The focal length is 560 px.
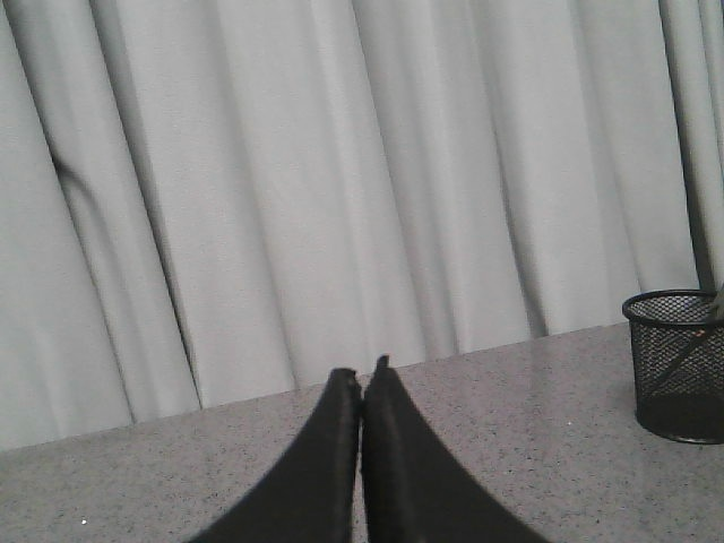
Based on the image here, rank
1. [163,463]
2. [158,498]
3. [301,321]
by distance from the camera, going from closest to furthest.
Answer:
[158,498] < [163,463] < [301,321]

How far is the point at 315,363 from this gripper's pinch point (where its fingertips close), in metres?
0.553

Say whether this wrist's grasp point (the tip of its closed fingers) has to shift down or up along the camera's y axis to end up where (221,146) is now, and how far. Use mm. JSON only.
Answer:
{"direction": "up", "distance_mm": 140}

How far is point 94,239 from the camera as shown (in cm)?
58.1

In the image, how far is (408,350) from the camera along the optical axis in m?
0.653

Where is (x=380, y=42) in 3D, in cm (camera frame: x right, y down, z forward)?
(2.0, -23.0, 62.2)

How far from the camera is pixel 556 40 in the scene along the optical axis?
624 millimetres

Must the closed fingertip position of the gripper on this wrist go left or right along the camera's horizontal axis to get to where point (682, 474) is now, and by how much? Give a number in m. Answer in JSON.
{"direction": "right", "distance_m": 0.223}

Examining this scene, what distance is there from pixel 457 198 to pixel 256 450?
13.16 inches

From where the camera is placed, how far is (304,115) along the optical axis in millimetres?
609

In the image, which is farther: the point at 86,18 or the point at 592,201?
the point at 592,201

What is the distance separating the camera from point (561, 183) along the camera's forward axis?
654 mm

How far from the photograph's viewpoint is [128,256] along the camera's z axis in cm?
57.2

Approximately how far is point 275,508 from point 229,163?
1.801 feet

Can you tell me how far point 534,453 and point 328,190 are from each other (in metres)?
0.335

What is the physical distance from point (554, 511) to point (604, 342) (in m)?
0.310

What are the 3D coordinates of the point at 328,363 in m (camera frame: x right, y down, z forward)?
(-0.040, 0.135, 0.656)

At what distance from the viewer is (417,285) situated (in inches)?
26.06

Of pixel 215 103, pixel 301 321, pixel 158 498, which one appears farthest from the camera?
pixel 301 321

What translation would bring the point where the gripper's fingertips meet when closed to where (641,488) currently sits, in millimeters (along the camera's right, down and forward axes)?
(191, 130, 269)

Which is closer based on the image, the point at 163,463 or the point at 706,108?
the point at 163,463

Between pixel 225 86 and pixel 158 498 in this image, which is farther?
pixel 225 86

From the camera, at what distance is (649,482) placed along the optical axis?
0.389 meters

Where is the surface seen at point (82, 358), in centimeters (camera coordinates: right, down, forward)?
(-29.2, 11.3, 58.6)

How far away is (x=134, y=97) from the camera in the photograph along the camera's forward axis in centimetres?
56.1

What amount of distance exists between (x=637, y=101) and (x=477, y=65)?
0.218 metres

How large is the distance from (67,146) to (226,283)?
20.7cm
